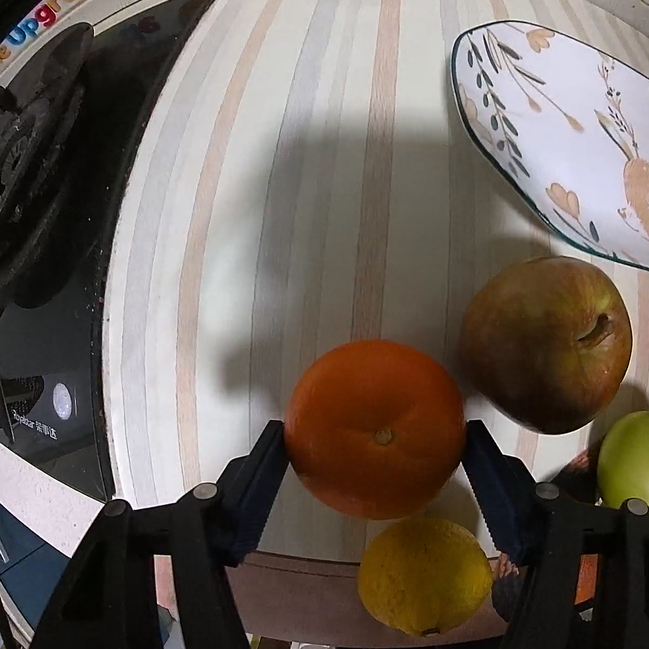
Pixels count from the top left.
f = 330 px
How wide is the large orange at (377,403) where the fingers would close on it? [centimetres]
I'd put it at 5.7 centimetres.

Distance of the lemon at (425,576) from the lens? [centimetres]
About 9.7 centimetres.

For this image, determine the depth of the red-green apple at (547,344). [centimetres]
It's 8.8 centimetres away.

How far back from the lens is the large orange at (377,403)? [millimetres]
I'd estimate 93 millimetres.

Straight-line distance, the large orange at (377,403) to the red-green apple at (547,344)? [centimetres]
It's about 5.3 centimetres.

